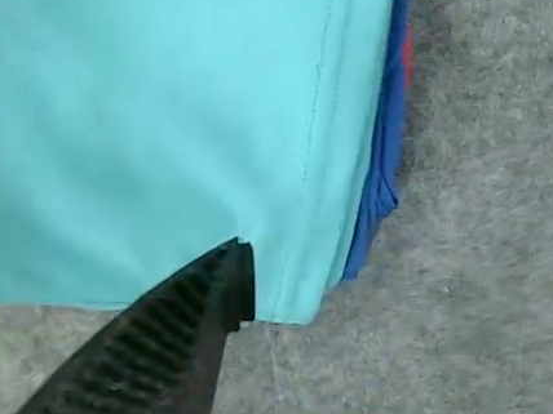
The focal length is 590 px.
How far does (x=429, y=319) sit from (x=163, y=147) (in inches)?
6.00

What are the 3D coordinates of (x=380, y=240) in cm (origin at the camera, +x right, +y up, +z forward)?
(4.9, -1.6, 27.3)

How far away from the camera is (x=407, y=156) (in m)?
0.270

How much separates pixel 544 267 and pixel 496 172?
0.051 metres

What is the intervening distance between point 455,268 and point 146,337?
0.202m

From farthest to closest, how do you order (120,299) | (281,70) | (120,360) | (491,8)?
(491,8) → (120,299) → (281,70) → (120,360)

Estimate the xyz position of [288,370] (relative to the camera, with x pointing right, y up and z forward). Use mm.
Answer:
(6, -76, 278)

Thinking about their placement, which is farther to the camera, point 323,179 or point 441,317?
point 441,317

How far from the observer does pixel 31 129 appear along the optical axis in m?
0.205

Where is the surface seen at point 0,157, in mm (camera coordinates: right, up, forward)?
(-95, 17, 206)

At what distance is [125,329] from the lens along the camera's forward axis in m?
0.105

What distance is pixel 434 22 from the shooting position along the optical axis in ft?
0.869

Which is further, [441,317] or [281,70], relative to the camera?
[441,317]

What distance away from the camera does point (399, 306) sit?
27.6cm

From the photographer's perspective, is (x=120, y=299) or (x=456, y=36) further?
(x=456, y=36)

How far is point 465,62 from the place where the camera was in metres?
0.267

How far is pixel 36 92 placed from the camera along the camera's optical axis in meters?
0.203

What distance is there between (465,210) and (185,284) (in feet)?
0.614

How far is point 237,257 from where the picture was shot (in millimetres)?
130

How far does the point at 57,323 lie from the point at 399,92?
184mm

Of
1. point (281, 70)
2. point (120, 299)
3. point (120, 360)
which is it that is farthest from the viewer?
point (120, 299)

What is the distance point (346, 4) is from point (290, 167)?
5.7cm

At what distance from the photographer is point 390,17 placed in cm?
19.7
